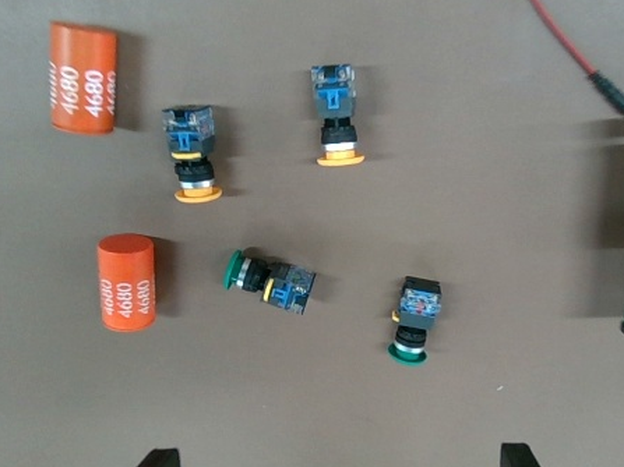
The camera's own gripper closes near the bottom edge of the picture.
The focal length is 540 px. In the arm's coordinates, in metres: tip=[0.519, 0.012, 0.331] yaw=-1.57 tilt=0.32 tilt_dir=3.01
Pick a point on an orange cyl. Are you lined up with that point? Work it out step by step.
Orange cyl: pixel (84, 49)
Where the gripper would land: (382, 173)
Offset right in the image ≈ -0.223 m
Offset up in the image ≈ 0.109 m
Image right, in the arm's axes = (cos(yaw), sin(yaw)) = (cos(-1.57), sin(-1.57)) = (0.001, -1.000)
Image up, in the arm's axes = (-sin(yaw), cos(yaw)) = (1.000, 0.001)
Move = offset right × image right + offset up × image up = -0.223 × (0.001, -1.000) + 0.109 × (1.000, 0.001) = (0.109, 0.223) m
New position = tip + move = (0.519, 0.012) + (0.109, 0.223) = (0.628, 0.235) m
Distance to move = √(0.109² + 0.223²) = 0.248 m
Lined up (within 0.02 m)? 0.248 ≥ 0.02, so no
